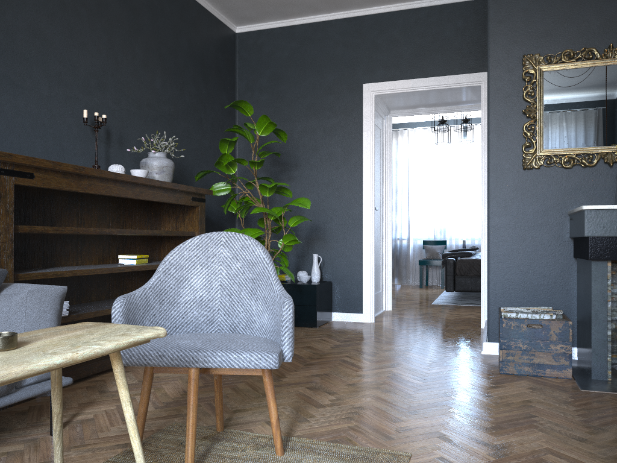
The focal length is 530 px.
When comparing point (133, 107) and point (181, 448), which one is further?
point (133, 107)

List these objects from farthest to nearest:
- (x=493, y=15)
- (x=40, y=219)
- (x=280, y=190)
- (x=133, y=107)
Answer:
1. (x=280, y=190)
2. (x=133, y=107)
3. (x=493, y=15)
4. (x=40, y=219)

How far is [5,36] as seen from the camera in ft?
9.66

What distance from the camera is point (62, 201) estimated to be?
3271 mm

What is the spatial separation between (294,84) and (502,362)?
3455 millimetres

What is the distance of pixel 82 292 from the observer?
3.44 meters

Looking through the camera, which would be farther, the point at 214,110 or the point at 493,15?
the point at 214,110

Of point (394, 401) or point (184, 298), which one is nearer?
point (184, 298)

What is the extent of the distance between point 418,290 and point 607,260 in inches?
219

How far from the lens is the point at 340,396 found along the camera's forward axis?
2648mm

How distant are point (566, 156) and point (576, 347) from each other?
125 centimetres

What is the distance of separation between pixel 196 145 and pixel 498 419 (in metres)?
3.52

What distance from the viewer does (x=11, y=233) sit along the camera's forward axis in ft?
8.14

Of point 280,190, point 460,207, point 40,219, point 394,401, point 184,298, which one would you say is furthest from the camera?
point 460,207

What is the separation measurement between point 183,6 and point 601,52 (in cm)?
330

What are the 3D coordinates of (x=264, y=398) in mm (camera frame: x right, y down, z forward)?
(-217, 776, 2615)

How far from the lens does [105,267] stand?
320cm

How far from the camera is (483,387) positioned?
9.28 feet

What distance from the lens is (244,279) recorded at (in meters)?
2.12

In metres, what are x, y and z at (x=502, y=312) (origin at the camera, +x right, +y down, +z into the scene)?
(1.24, 0.46, 3.42)

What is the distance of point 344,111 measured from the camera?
5.20m

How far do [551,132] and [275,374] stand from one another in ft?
7.80

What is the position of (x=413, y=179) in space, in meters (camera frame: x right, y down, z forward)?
(1.86, -1.07, 9.50)
